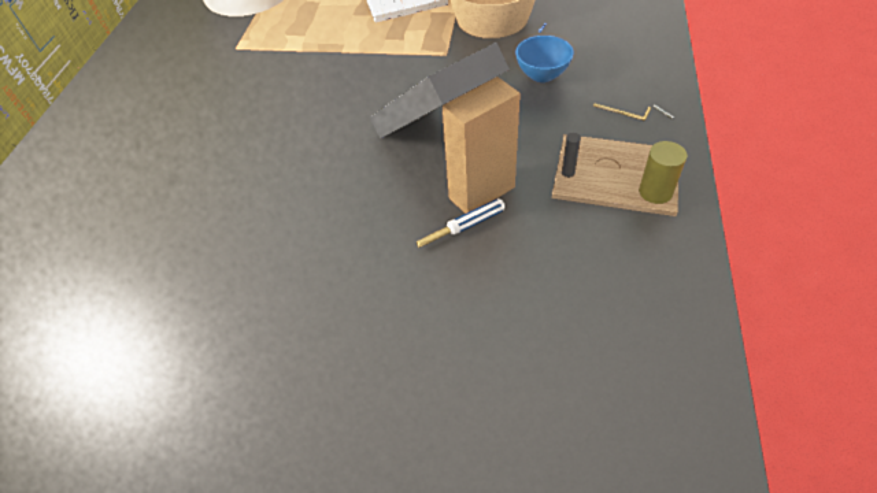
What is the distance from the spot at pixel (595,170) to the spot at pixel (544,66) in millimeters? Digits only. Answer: 236
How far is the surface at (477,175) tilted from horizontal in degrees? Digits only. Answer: 90
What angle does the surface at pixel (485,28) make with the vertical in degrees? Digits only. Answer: 15
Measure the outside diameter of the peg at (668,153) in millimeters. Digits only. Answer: 43
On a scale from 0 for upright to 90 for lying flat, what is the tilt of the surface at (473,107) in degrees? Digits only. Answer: 90
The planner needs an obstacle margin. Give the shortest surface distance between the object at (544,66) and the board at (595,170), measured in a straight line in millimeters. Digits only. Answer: 107
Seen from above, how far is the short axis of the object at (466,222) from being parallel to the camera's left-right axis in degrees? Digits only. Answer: 65
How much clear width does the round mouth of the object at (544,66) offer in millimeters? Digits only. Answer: 80
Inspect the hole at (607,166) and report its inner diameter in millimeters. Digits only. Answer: 34
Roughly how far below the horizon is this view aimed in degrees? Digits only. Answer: 52
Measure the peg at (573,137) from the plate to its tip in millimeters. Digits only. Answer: 63
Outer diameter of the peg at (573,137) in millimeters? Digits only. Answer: 18
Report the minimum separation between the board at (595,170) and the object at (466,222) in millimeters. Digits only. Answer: 66
